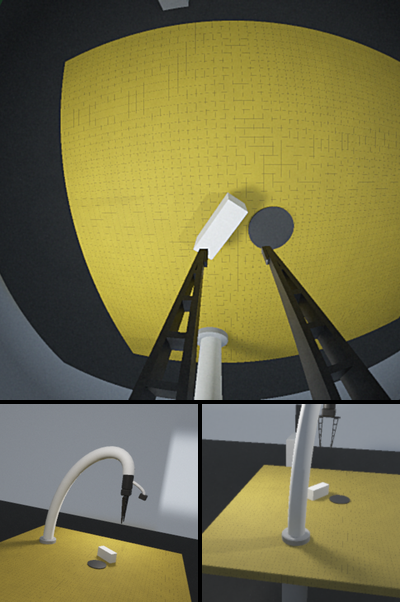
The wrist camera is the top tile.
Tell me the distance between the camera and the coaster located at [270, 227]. 0.326 m
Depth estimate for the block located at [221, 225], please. 0.291 m
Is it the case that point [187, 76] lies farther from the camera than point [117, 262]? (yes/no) No
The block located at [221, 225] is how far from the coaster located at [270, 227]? 0.102 m
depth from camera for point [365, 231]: 0.306 m
